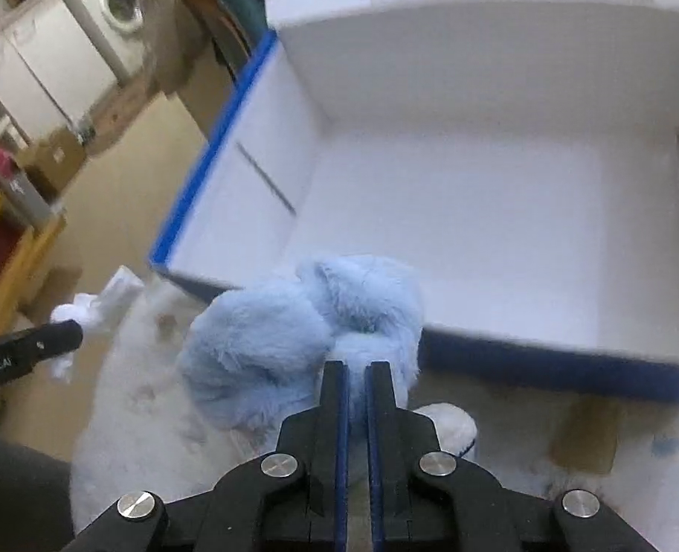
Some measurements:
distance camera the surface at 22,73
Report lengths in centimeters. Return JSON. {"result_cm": 187.9}
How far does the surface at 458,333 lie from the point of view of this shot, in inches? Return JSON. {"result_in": 7.0}
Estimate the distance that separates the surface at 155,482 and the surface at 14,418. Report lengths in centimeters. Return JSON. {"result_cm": 124.6}
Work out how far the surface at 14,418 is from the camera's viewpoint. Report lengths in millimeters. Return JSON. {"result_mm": 1128}
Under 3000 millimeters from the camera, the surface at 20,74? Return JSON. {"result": true}
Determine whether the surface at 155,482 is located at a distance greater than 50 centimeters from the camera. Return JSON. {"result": false}
